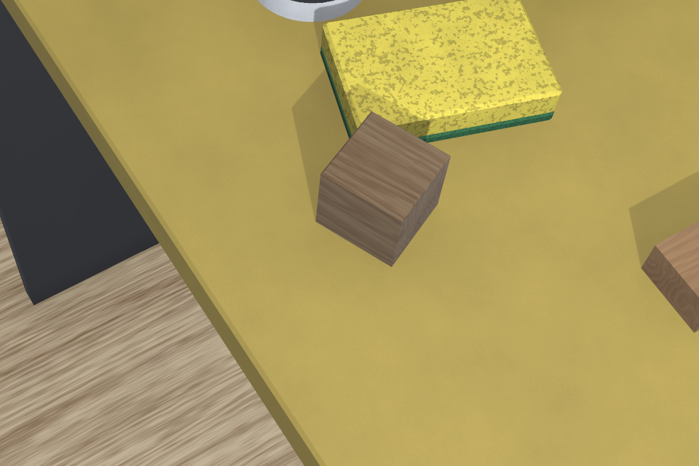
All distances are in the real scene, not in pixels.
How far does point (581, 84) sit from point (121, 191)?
67.1cm

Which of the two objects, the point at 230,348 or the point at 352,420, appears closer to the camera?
the point at 352,420

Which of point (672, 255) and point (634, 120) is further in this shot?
point (634, 120)

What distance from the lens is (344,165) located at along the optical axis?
0.528 metres

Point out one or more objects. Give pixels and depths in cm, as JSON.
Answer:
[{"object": "cube", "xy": [381, 188], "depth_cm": 52.3}]

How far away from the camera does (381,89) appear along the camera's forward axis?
0.577 m

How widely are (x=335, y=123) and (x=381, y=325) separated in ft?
0.382

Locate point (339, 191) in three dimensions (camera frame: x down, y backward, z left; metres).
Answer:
(-0.019, -0.527, 0.004)

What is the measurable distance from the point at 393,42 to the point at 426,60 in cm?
2.0

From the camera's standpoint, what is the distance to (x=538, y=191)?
0.582 m

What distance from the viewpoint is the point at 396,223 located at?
0.520 m

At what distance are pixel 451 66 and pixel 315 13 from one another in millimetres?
85

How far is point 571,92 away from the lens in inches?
24.27

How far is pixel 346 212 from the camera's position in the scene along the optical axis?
0.538 metres

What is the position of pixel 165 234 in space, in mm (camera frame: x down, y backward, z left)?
(1, -559, 89)

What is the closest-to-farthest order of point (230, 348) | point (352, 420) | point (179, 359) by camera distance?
point (352, 420)
point (230, 348)
point (179, 359)

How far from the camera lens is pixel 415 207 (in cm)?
52.5

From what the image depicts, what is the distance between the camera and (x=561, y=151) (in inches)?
23.47
